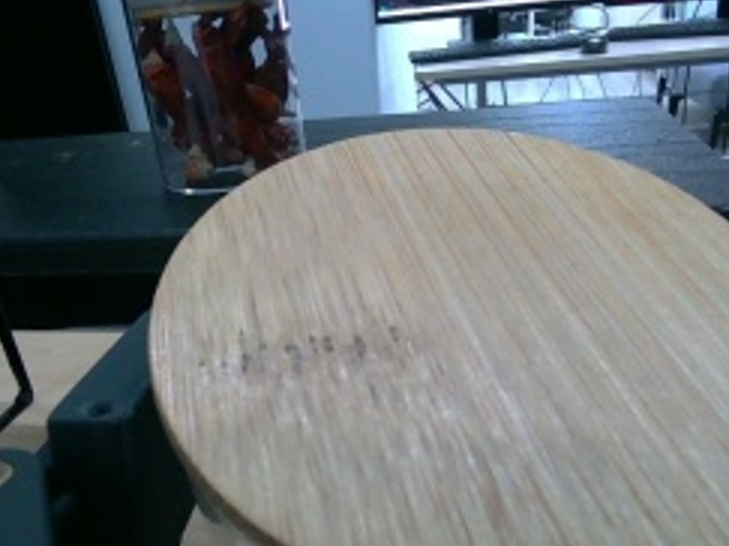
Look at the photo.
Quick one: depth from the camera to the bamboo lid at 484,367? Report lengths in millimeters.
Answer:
70
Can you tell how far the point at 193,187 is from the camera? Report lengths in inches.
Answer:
9.6
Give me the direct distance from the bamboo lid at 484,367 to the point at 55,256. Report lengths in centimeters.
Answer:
16.4
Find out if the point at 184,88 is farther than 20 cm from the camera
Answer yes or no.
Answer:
Yes.
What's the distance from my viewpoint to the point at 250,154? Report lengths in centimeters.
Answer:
24.7
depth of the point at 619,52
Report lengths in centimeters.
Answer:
144.1
